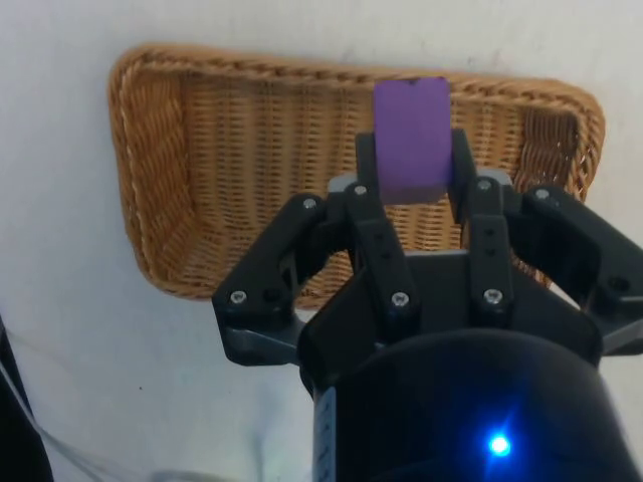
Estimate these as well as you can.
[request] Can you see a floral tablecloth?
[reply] No
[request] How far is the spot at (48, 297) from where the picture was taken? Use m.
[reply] ~0.547m
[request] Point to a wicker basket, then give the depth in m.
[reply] (241, 161), 0.441m
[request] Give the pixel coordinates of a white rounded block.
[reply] I can't see the white rounded block here.
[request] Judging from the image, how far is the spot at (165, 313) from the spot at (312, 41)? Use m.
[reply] ~0.277m
